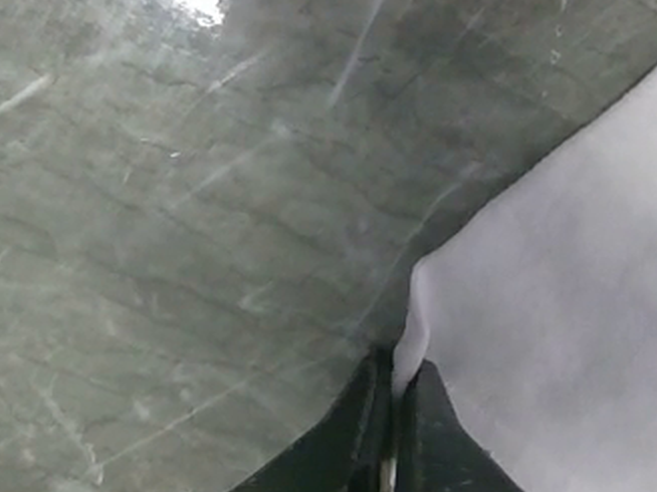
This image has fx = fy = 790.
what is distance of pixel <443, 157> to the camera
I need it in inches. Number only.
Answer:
5.1
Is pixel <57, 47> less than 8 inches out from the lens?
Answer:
Yes.
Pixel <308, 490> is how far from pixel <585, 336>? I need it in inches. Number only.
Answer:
3.0
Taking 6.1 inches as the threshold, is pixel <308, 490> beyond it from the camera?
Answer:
No.
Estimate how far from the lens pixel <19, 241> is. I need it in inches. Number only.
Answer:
5.5
